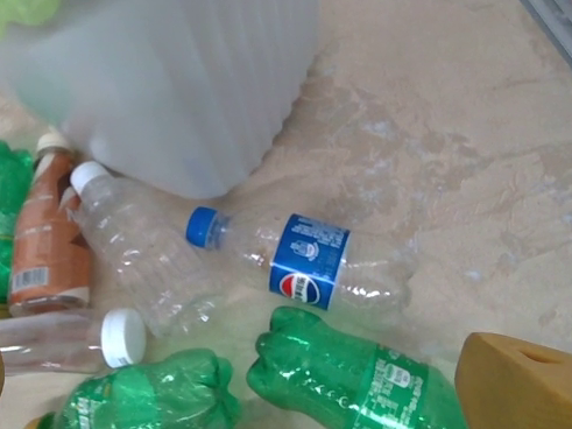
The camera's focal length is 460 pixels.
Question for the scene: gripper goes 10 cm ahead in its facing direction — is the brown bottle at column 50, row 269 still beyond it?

Yes

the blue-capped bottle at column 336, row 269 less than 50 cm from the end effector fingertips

Yes

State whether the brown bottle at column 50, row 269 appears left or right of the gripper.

left

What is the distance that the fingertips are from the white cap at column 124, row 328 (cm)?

24.0

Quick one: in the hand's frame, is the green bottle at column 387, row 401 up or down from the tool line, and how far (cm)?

down 14.6

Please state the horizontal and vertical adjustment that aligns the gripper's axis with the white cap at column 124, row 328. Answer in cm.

left 7.3 and down 15.5

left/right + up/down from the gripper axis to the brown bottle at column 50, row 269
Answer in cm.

left 13.1 and down 13.1

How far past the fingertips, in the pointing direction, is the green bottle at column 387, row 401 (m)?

0.105

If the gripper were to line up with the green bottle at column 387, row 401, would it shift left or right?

right

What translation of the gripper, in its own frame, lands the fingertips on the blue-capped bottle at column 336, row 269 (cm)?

right 6.7, down 10.4 and forward 16.8

